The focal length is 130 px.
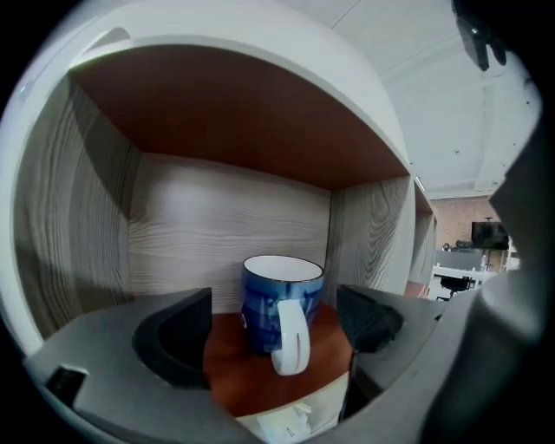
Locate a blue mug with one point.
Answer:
(280, 303)

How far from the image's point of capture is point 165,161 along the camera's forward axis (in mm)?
132

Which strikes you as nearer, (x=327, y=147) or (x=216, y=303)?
(x=327, y=147)

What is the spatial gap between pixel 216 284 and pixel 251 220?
0.105m

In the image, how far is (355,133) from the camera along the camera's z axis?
0.084m

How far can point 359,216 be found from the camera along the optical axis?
0.167 metres

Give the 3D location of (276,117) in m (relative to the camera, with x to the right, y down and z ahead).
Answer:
(-0.001, -0.077, 0.081)

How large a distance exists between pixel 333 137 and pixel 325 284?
0.722 ft

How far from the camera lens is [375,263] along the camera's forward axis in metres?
0.138

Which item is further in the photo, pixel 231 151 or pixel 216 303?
pixel 216 303

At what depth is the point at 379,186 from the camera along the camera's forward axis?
0.141m

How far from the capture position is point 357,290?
0.061 m

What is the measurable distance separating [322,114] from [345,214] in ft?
0.505

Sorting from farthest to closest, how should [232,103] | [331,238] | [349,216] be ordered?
[331,238]
[349,216]
[232,103]

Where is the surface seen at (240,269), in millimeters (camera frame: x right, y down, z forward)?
(-53, 68, 176)

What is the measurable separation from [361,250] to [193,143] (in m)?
0.243

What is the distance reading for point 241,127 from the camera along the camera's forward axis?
9.4 centimetres

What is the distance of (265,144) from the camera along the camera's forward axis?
0.117 m
